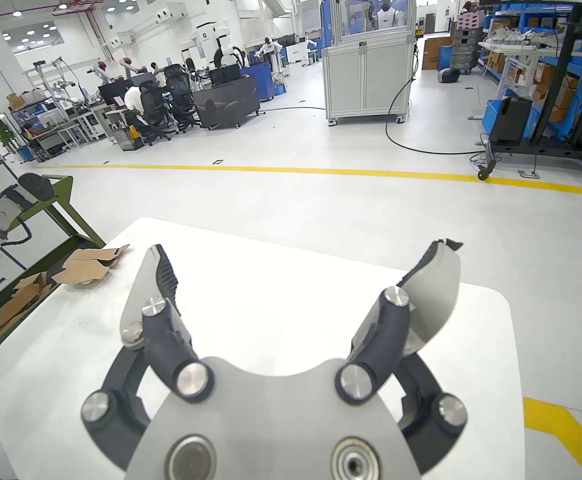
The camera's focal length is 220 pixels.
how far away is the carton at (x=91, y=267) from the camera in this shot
Its depth is about 58.1 centimetres.
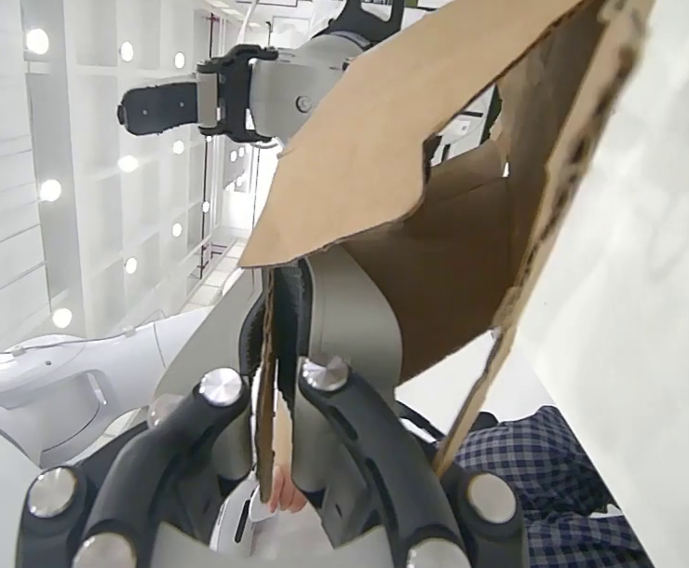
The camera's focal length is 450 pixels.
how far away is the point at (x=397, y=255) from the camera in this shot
Its depth is about 12.9 centimetres.
